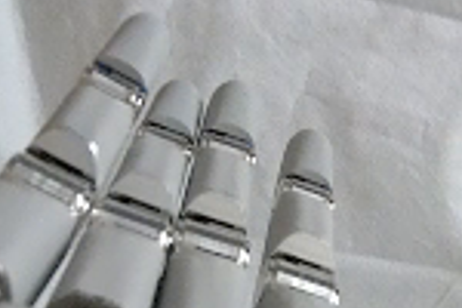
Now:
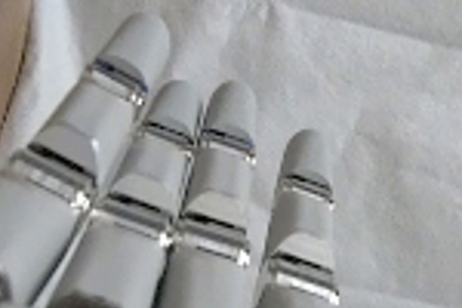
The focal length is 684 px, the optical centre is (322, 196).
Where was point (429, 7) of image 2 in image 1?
out of view
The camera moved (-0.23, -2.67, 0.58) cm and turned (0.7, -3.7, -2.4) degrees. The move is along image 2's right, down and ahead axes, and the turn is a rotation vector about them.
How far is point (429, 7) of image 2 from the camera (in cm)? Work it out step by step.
Match in image 1: out of view, so can't triangulate
Depth by eye ≈ 61.6 cm
